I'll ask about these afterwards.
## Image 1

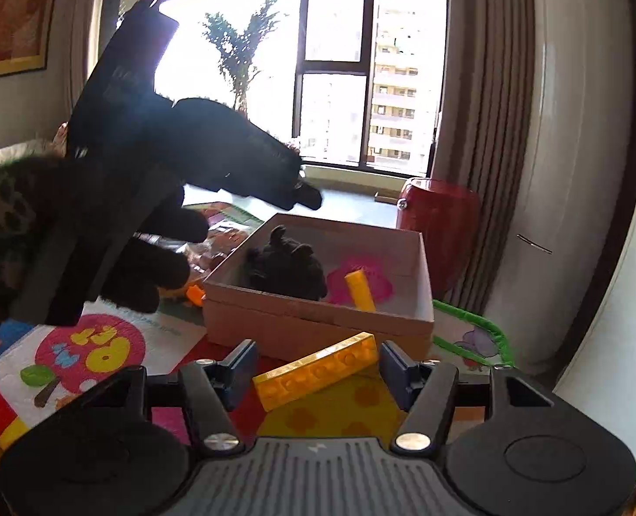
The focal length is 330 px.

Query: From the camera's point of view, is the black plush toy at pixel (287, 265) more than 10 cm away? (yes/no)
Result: Yes
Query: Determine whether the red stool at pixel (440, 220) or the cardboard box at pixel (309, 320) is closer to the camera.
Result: The cardboard box
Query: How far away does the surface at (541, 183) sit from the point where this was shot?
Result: 76.0 cm
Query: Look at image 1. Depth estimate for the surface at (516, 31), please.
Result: 74.0 cm
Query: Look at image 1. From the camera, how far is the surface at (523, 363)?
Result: 91.9 cm
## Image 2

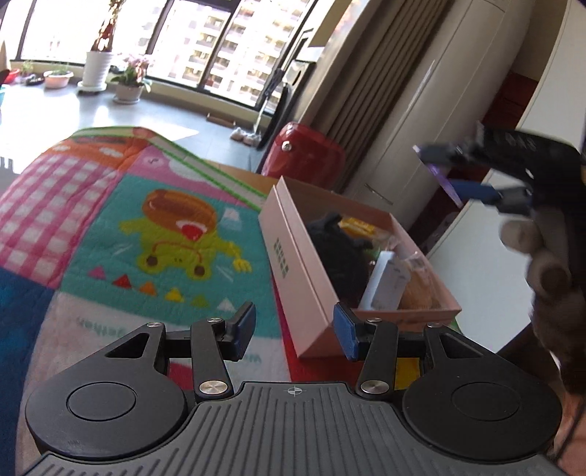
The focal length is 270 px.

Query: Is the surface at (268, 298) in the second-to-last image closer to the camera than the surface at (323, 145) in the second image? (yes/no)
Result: Yes
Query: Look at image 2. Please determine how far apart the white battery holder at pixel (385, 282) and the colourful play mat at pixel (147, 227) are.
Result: 23.6 cm
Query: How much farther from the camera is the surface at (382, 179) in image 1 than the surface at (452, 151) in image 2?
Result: 265.9 cm
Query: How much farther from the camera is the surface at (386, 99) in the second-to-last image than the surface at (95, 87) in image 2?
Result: 91.8 cm
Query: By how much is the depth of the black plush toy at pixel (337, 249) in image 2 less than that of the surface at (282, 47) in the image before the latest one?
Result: 238.8 cm
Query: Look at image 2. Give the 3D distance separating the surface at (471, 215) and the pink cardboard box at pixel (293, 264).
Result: 78.5 cm
